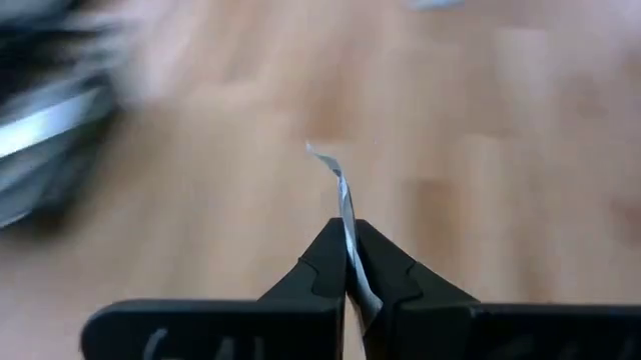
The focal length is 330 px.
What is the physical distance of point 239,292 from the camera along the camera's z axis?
0.182 m

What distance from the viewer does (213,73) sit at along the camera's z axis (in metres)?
0.273

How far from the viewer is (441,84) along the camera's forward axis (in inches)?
10.62

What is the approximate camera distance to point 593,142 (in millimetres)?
240

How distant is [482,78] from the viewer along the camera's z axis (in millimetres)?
274

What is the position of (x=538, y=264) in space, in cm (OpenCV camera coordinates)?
(12.9, 4.9, 19.2)

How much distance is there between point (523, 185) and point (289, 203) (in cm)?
15.9

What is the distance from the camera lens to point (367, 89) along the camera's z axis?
26.5cm

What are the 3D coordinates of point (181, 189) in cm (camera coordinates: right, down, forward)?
(-9.3, 0.4, 21.5)

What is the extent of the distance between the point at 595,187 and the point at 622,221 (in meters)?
0.026

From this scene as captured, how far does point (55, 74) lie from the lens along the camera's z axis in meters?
0.241

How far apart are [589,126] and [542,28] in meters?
0.124

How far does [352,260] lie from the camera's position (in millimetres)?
88

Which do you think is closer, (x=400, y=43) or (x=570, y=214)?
(x=570, y=214)

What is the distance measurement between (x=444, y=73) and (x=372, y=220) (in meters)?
0.155

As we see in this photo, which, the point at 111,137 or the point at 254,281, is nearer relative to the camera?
the point at 254,281

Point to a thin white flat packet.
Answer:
(341, 190)

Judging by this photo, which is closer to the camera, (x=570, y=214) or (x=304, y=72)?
(x=570, y=214)
